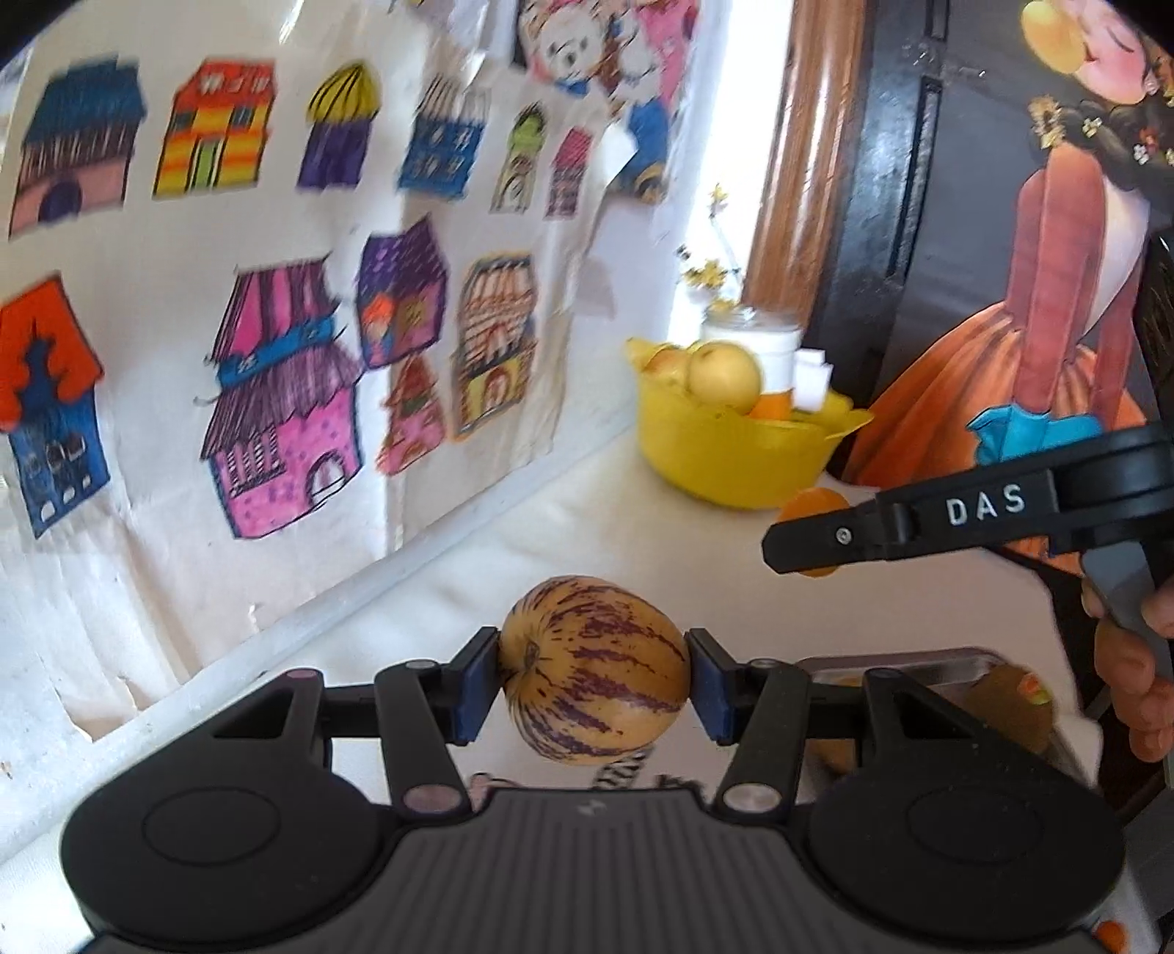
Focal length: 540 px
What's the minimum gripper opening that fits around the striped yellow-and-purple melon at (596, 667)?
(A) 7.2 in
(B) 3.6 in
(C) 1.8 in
(C) 1.8 in
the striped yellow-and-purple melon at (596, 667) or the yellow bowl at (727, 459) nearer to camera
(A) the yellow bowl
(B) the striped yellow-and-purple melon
(B) the striped yellow-and-purple melon
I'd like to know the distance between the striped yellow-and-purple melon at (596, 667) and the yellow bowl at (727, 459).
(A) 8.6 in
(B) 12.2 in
(B) 12.2 in
